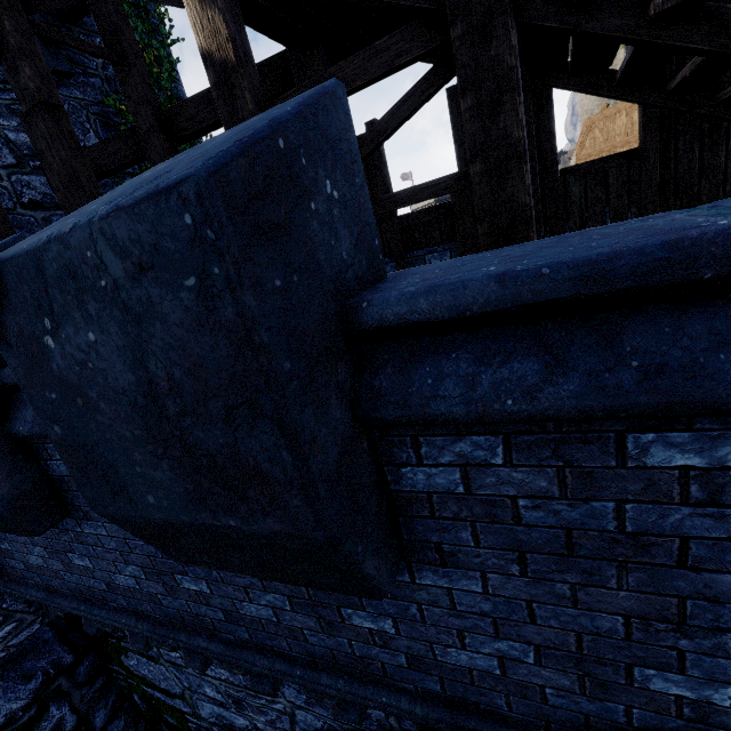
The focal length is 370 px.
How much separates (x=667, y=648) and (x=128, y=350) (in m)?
2.44

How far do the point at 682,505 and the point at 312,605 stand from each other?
6.89 feet

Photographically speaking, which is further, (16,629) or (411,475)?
(16,629)

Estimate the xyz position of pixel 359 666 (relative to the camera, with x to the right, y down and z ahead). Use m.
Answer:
(-0.04, 2.00, 2.43)

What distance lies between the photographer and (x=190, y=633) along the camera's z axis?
10.3 ft

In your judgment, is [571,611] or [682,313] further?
[571,611]

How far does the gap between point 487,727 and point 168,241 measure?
2948mm

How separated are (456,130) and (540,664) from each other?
508 cm

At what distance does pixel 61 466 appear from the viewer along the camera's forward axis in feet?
9.41

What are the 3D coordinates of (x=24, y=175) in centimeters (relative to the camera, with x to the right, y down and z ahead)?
(-544, -303, 583)

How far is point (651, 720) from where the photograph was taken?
1.72m

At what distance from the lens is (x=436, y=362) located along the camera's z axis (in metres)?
1.44

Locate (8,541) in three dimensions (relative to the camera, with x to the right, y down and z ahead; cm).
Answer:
(-388, 192, 397)

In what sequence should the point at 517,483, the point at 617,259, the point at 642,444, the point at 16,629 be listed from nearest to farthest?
1. the point at 617,259
2. the point at 642,444
3. the point at 517,483
4. the point at 16,629

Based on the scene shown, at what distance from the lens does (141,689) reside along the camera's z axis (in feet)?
19.3

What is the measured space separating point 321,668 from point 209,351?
2.68m

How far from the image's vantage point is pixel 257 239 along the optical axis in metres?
1.08

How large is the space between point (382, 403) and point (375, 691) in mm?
2191

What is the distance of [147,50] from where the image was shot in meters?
7.63

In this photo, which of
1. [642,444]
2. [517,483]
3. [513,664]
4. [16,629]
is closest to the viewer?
[642,444]

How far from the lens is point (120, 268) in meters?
1.11

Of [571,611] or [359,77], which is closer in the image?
[571,611]

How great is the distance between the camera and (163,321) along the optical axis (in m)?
1.13
